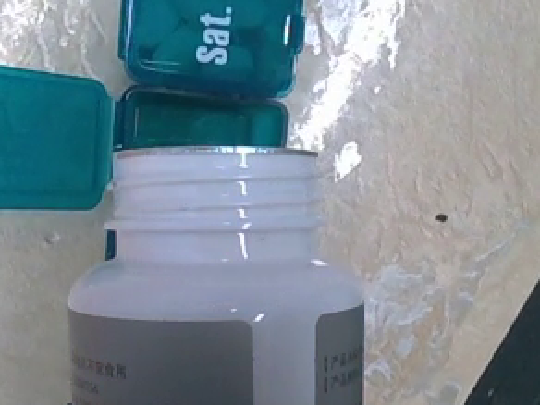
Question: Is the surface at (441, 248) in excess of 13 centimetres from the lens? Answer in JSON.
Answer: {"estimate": true}

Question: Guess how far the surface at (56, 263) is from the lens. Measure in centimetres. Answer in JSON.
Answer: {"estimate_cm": 18.5}

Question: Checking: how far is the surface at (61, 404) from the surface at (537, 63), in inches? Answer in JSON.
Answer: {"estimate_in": 6.3}

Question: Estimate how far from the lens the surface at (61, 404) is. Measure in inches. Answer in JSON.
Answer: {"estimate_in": 7.5}

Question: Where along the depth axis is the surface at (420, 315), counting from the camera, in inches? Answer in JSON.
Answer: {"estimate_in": 8.2}

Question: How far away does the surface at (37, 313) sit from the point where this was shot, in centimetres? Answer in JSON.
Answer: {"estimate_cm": 18.6}

